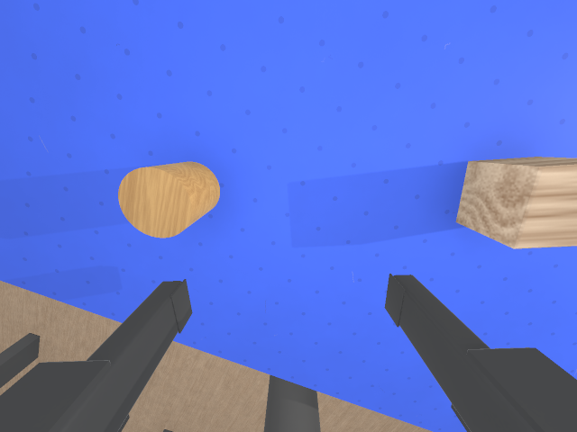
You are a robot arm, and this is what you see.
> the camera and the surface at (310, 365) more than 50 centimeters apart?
no
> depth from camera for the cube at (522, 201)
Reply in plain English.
Approximately 12.0 centimeters.
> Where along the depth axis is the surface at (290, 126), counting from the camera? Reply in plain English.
Roughly 15.3 centimeters from the viewpoint.
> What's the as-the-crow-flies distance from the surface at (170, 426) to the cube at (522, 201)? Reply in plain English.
Best guess: 278.6 centimeters.
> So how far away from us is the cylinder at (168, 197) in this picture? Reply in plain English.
12.1 centimeters from the camera.
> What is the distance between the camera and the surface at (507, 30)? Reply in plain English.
It's 13.1 centimeters away.
